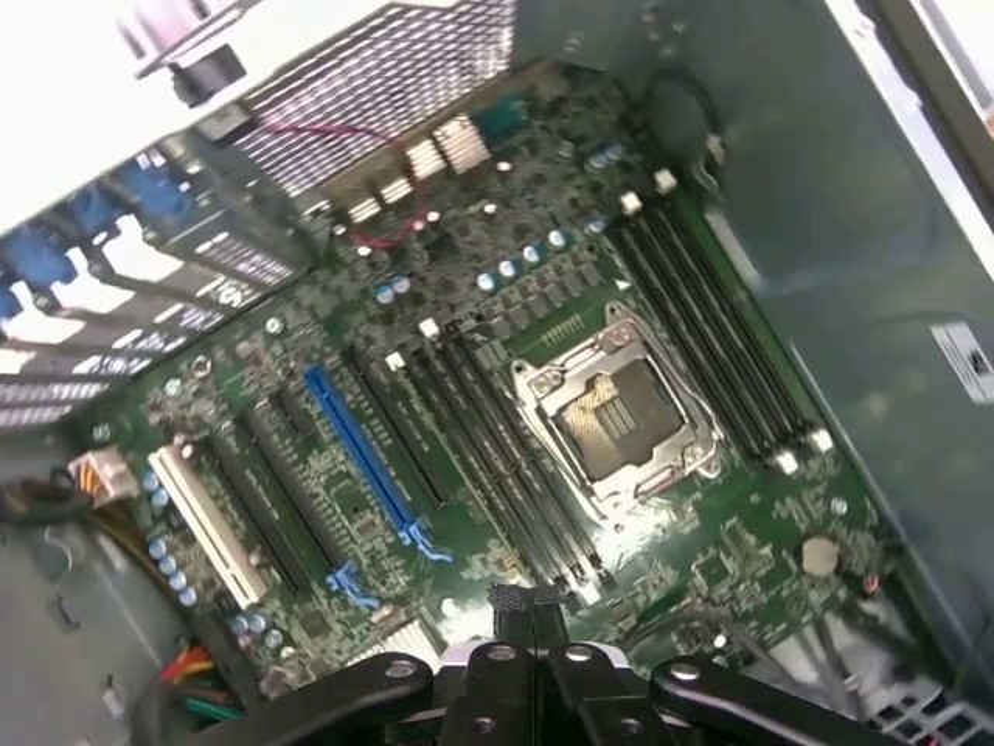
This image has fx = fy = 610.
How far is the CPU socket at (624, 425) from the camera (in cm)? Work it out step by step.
True span: about 8.3 cm
Opposite edges: (574, 349), (666, 487)
Span in pixels = sqrt((666 - 574)^2 + (487 - 349)^2) = 166 px
Distance = focal length * true span / span in pixels = 610 * 8.3 / 166 = 30.5 cm
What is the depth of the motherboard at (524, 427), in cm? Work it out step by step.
True span: about 31.0 cm
Opposite edges: (215, 612), (748, 295)
Span in pixels = sqrt((748 - 215)^2 + (612 - 295)^2) = 620 px
Distance = focal length * true span / span in pixels = 610 * 31.0 / 620 = 30.5 cm
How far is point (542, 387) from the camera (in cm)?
30.1
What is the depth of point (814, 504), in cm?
31.2
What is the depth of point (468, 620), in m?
0.30
